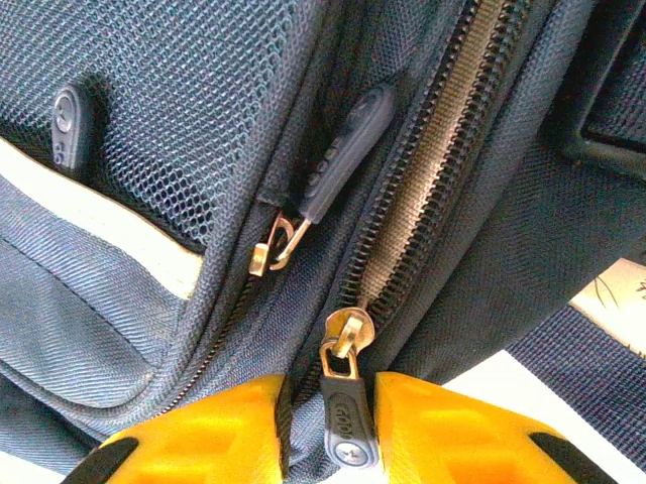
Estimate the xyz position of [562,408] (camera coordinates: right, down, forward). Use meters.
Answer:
(0.073, 0.052, 0.120)

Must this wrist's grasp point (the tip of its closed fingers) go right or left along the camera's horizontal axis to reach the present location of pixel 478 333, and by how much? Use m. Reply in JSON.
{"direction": "right", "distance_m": 0.037}

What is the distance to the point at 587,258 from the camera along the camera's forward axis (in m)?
0.093

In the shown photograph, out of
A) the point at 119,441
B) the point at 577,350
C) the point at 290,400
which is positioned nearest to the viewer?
the point at 119,441

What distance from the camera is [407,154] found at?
74 mm

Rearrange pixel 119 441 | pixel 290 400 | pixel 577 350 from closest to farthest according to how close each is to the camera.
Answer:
pixel 119 441 → pixel 290 400 → pixel 577 350

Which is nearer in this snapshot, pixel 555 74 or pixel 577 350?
pixel 555 74

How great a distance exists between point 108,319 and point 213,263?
0.128 feet

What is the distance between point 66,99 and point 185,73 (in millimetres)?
31

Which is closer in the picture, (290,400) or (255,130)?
(255,130)

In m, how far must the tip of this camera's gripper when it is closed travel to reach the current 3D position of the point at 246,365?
0.021

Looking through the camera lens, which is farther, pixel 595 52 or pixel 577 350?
pixel 577 350

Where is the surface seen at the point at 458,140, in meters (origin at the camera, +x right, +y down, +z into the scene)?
(0.024, -0.019, 0.072)

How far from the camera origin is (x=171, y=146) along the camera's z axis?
7.9cm

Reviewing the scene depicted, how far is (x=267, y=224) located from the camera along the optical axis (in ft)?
0.246

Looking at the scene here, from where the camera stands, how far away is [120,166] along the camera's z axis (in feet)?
0.281

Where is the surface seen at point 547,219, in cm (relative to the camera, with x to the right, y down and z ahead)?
(5.1, -0.5, 9.0)

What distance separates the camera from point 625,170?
8.2cm

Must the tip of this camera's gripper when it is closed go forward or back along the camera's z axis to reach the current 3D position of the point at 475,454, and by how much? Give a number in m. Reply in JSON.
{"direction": "back", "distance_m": 0.035}

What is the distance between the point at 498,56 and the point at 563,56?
1.3 cm

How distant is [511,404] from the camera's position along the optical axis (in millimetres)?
128

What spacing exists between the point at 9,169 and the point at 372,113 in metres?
0.091

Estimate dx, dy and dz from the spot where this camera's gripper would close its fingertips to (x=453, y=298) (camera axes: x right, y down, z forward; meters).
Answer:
(0.029, -0.022, 0.001)

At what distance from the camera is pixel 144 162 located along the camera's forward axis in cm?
8.2

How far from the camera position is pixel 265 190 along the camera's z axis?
0.235 ft

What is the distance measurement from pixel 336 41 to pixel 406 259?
42 millimetres

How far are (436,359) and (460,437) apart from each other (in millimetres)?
35
